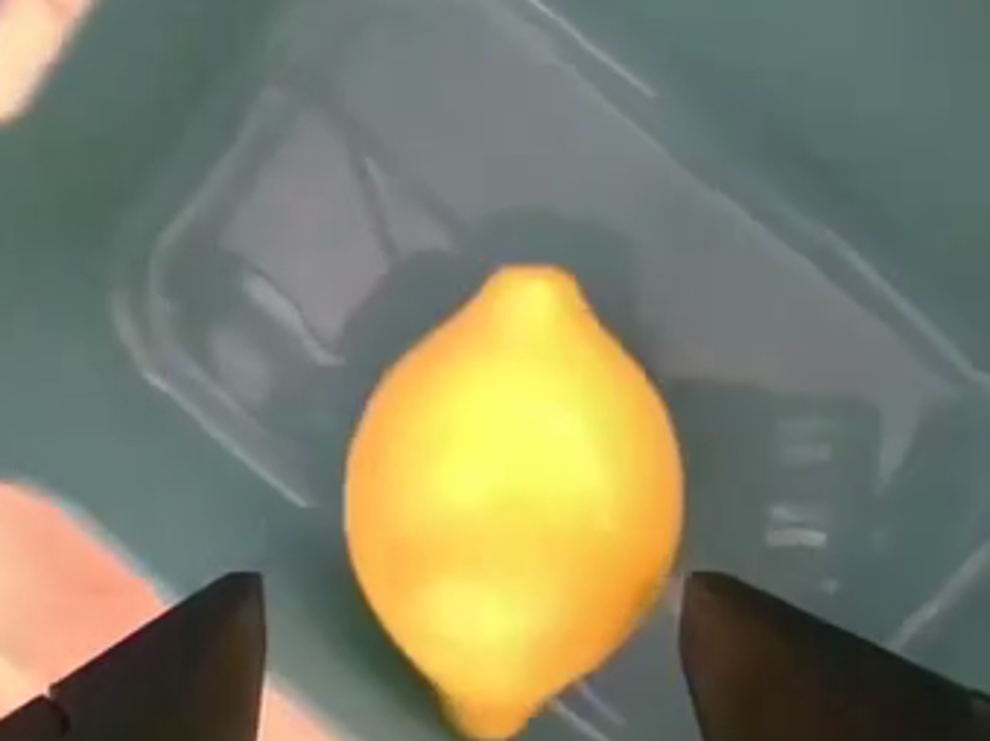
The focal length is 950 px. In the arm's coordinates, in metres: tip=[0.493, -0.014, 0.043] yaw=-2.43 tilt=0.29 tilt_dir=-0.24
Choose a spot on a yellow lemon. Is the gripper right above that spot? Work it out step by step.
Yellow lemon: at (515, 503)
Spot straight below the gripper: (489, 604)
Error right in the image ~ 0.003 m
Error up in the image ~ 0.013 m
Image right, in the arm's axes = (cos(yaw), sin(yaw)) = (cos(-2.43), sin(-2.43)) = (-0.757, -0.653)
Image up, in the arm's axes = (-sin(yaw), cos(yaw)) = (0.653, -0.757)
Move = error right * image right + error up * image up = 0.003 * (-0.757, -0.653) + 0.013 * (0.653, -0.757) = (0.006, -0.012) m
Goal = tip + move = (0.493, -0.014) + (0.006, -0.012) = (0.499, -0.026) m
Length of the move = sqrt(0.006**2 + (-0.012)**2) = 0.013 m
Lined up (within 0.02 m)? 0.013 < 0.02, so yes
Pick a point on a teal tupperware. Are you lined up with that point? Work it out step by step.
Teal tupperware: at (950, 272)
Spot straight below the gripper: (489, 604)
Error right in the image ~ 0.063 m
Error up in the image ~ 0.042 m
Image right, in the arm's axes = (cos(yaw), sin(yaw)) = (cos(-2.43), sin(-2.43)) = (-0.757, -0.653)
Image up, in the arm's axes = (-sin(yaw), cos(yaw)) = (0.653, -0.757)
Move = error right * image right + error up * image up = 0.063 * (-0.757, -0.653) + 0.042 * (0.653, -0.757) = (-0.020, -0.073) m
Goal = tip + move = (0.493, -0.014) + (-0.020, -0.073) = (0.473, -0.087) m
Length of the move = sqrt((-0.020)**2 + (-0.073)**2) = 0.076 m
Lined up (within 0.02 m)? 0.076 >= 0.02, so no
